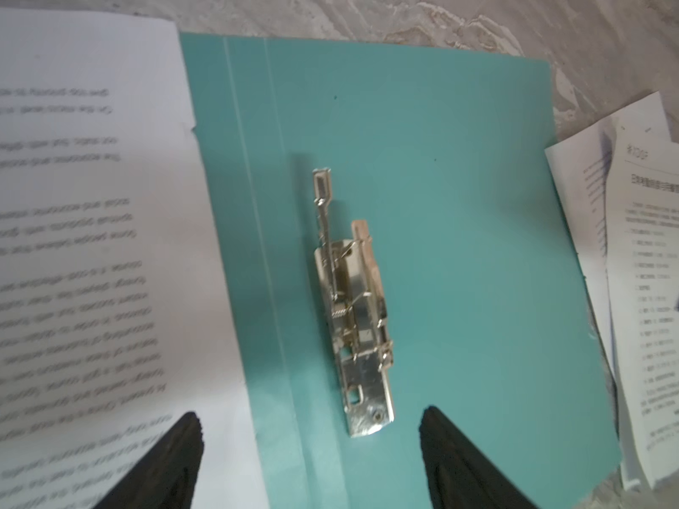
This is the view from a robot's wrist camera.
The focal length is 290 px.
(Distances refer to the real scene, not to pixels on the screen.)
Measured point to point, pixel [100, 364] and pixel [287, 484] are 101 millimetres apart.
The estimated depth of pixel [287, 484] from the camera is 135 millimetres.
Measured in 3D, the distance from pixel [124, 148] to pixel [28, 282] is 63 millimetres.
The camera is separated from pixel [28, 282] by 98 millimetres.
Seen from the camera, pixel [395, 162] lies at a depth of 180 millimetres.
